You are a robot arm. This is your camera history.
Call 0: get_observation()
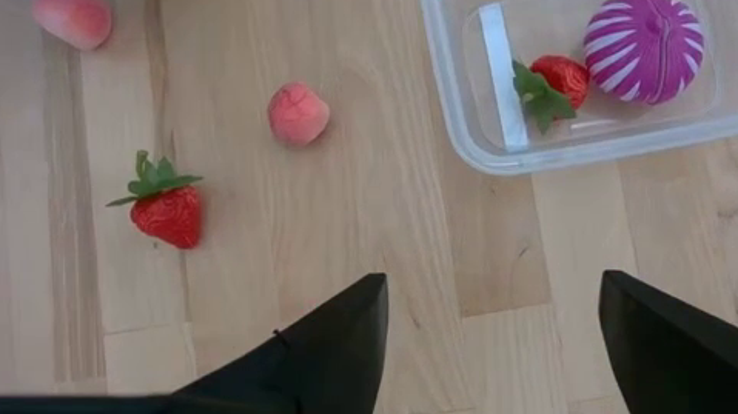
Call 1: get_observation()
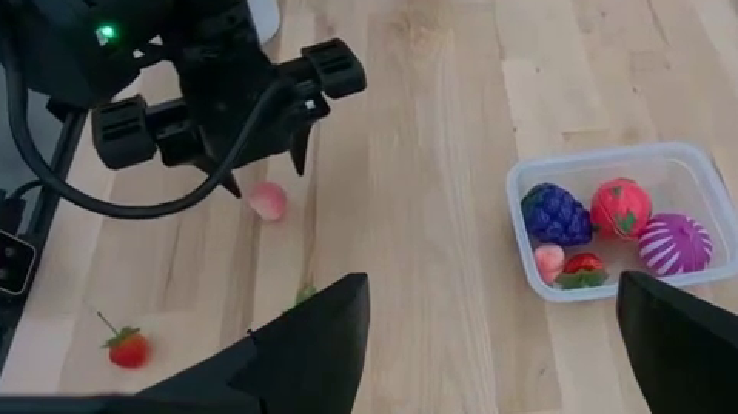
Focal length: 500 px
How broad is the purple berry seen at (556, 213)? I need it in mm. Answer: I'd say 48 mm.
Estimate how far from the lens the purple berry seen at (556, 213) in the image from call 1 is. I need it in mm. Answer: Depth: 397 mm.
